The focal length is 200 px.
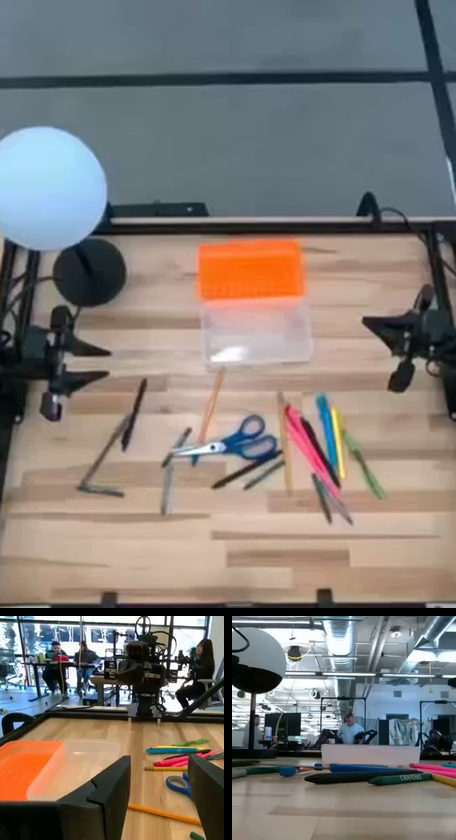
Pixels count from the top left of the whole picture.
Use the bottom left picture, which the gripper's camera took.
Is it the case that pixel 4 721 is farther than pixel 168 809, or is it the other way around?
pixel 4 721

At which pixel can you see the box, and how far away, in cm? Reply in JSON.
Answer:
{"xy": [54, 768], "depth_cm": 42.7}

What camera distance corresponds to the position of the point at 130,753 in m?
0.517

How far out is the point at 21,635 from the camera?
4.052m

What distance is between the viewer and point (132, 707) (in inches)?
31.60

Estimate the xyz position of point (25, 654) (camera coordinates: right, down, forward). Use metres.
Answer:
(-1.629, -1.415, 4.148)

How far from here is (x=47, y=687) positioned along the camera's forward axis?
13.893 ft

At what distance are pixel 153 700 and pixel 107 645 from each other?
3429mm

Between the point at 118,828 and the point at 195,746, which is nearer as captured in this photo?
the point at 118,828

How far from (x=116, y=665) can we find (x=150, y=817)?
440 millimetres

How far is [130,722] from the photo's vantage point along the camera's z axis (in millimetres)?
738

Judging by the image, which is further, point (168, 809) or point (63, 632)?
point (63, 632)

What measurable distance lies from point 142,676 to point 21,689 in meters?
4.427

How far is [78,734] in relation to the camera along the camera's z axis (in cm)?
64.4

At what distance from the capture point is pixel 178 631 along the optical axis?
3.413m

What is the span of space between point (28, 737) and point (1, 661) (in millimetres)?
4344

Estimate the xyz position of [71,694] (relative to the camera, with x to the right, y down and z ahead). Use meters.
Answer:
(-0.736, -0.627, 3.891)

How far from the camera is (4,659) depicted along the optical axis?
168.11 inches
